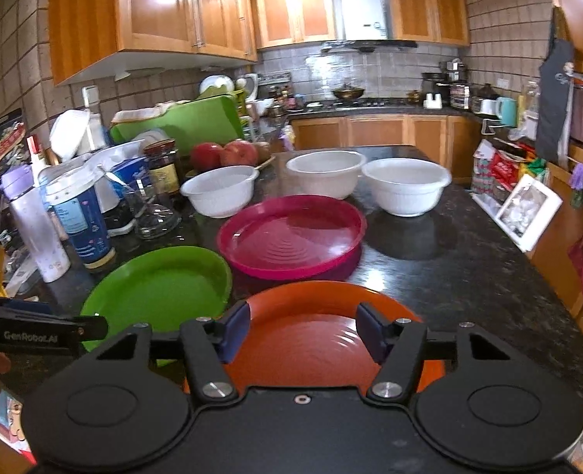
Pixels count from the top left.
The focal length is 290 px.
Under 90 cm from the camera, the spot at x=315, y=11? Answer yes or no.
No

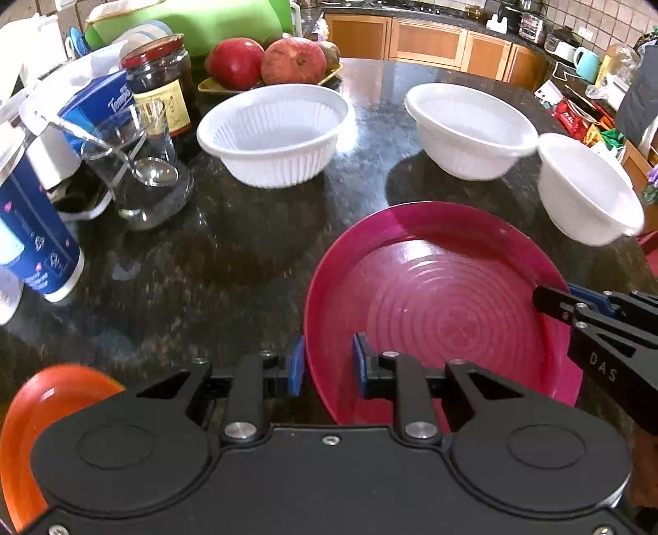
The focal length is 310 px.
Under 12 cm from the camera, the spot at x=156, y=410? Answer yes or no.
Yes

